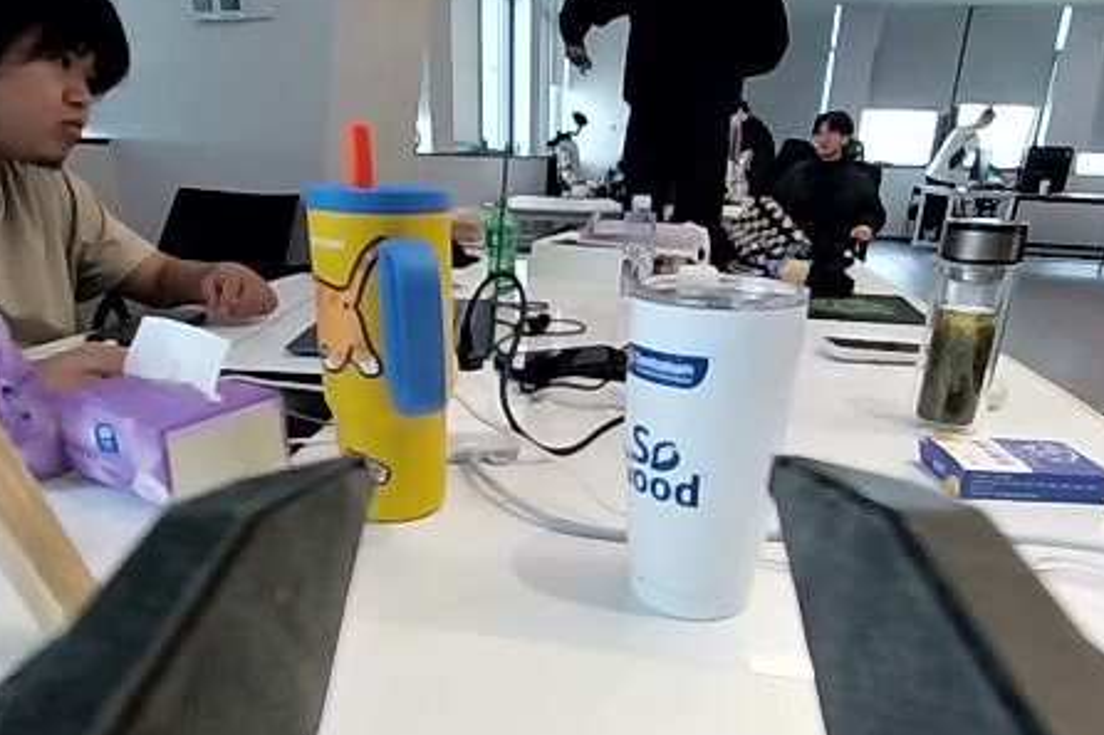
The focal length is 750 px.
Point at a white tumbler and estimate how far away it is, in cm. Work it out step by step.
Position in the image: (711, 446)
Endpoints: (674, 618), (723, 275)
Span in pixels = √((723 − 674)² + (618 − 275)²) = 346 px
Physical span ≈ 17.5 cm
Depth = focal length × physical span ÷ span in pixels = 750 × 17.5 ÷ 346 = 37.9 cm
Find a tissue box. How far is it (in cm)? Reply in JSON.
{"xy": [154, 431], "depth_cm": 47.7}
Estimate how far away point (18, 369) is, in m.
0.506
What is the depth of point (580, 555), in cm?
45.4
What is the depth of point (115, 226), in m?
1.075
